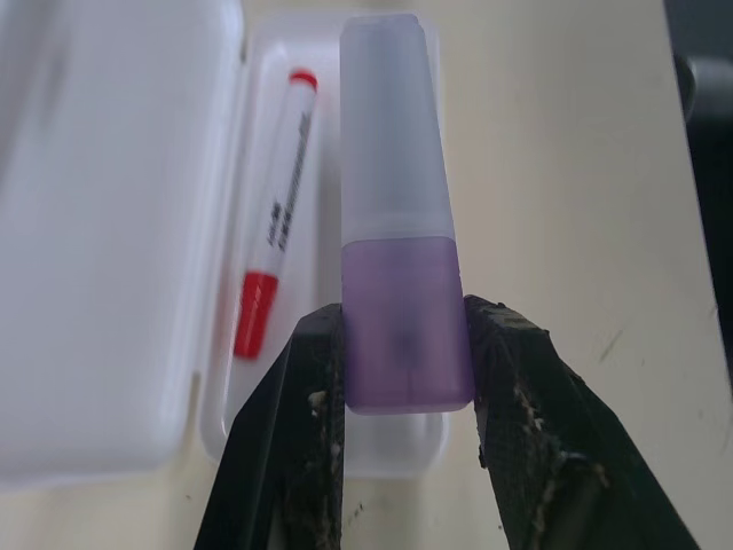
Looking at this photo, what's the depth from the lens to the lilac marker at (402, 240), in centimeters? 9.8 centimeters.
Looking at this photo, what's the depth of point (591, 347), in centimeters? 17.9 centimeters.
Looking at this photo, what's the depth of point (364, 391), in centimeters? 8.7 centimeters.
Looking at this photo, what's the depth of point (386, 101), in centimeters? 11.5 centimeters.
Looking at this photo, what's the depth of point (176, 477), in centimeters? 16.6 centimeters.
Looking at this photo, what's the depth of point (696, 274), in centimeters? 18.7 centimeters.
